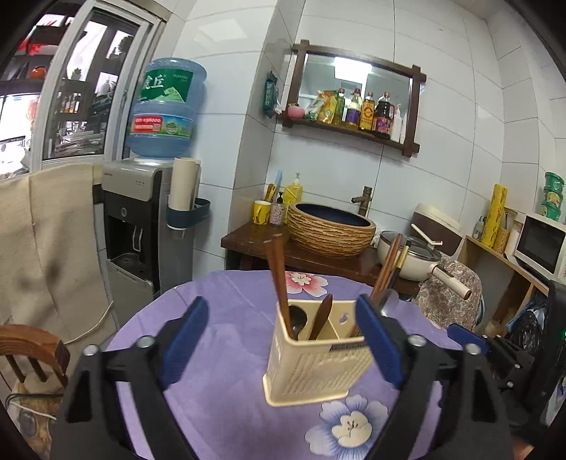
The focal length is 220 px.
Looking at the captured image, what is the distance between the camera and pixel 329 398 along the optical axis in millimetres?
261

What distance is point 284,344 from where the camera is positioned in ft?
0.646

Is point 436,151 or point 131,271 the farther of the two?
point 436,151

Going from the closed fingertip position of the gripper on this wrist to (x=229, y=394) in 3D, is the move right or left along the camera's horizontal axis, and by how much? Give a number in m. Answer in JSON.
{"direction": "left", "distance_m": 0.075}

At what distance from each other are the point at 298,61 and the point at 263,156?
0.611 m

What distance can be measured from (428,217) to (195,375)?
1039 millimetres

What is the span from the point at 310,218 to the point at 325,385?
23.25 inches

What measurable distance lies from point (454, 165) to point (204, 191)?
4.382 feet

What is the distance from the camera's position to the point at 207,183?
831mm

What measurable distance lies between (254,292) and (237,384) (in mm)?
248

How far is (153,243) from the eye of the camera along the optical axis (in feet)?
2.128

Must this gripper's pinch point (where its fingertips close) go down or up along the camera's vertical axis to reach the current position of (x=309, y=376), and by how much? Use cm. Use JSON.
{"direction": "down", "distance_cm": 12.9}

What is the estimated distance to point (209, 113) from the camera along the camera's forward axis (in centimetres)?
74.0

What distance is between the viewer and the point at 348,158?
3.450ft

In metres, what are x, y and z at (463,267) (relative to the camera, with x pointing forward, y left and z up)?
(0.643, -0.729, -0.118)

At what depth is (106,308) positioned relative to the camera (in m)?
0.751

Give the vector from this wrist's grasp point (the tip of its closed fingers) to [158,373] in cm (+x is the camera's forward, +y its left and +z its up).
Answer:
(-7.3, 4.4, -1.4)

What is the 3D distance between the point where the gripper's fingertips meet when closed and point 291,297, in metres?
0.399

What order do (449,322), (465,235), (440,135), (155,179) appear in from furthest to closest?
1. (465,235)
2. (440,135)
3. (449,322)
4. (155,179)

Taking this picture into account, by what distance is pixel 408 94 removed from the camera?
2.831 ft

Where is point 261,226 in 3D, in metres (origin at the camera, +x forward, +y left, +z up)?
(1.029, 0.099, 0.056)

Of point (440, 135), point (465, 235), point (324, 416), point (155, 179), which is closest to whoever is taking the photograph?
point (324, 416)

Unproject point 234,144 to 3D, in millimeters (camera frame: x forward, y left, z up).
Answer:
(761, 184, 360)

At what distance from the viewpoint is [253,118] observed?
0.785 m

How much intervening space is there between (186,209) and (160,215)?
9.8 centimetres

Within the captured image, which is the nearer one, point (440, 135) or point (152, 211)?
point (152, 211)

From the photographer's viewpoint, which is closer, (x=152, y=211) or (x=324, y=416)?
(x=324, y=416)
